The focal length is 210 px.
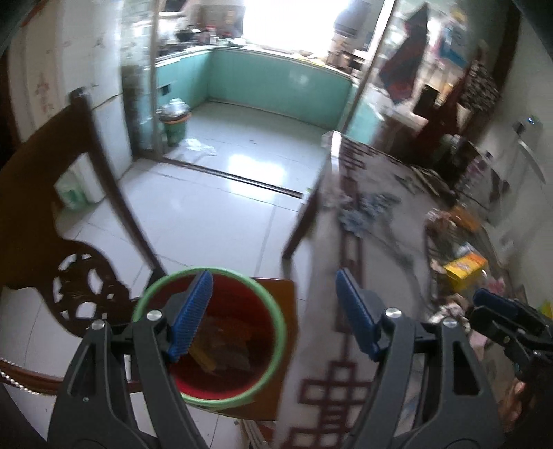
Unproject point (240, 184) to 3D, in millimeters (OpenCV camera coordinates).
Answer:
(-247, -230, 1482)

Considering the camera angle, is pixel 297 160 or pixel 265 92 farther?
pixel 265 92

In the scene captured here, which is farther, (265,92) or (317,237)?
(265,92)

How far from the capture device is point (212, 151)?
166.9cm

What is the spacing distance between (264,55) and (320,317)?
2.559 metres

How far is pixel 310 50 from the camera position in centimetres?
206.7

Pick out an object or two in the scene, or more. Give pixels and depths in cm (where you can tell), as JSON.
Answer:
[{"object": "carved dark wooden chair", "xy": [69, 242]}, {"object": "green floor bin", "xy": [175, 120], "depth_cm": 143.9}, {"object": "patterned cloth", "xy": [346, 345], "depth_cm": 23.8}]

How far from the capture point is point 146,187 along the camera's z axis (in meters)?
1.282

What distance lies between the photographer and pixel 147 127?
1290 millimetres

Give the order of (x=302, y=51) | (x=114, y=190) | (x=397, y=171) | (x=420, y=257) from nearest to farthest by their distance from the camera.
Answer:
(x=114, y=190)
(x=420, y=257)
(x=397, y=171)
(x=302, y=51)

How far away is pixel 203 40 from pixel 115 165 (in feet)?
6.213

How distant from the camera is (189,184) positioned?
137.8 cm

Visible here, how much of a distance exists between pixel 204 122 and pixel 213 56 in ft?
3.041

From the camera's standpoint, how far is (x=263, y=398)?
0.239 metres

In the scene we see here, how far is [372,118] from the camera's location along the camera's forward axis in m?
1.024

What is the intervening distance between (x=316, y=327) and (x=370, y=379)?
11.6cm

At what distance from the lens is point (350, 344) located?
23.9cm

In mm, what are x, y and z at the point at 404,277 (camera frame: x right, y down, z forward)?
(239, 113, 331)
